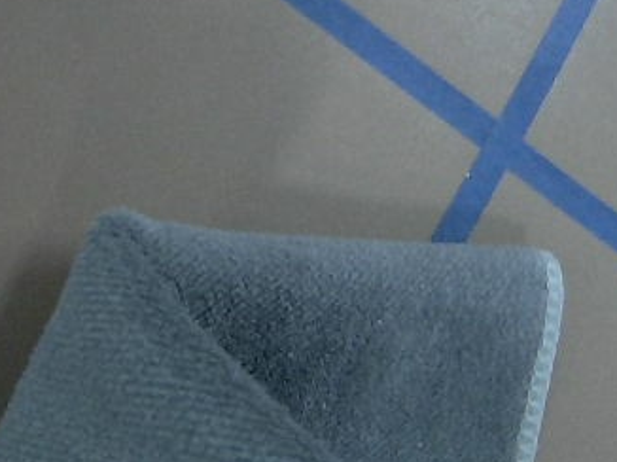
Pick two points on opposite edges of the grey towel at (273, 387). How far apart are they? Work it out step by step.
Actual span ≈ 12.7 cm
Endpoints: (17, 387), (546, 387)
Apparent span = 546 - 17 = 529 px
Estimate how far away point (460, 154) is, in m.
0.248
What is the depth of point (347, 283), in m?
0.208
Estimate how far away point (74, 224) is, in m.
0.214
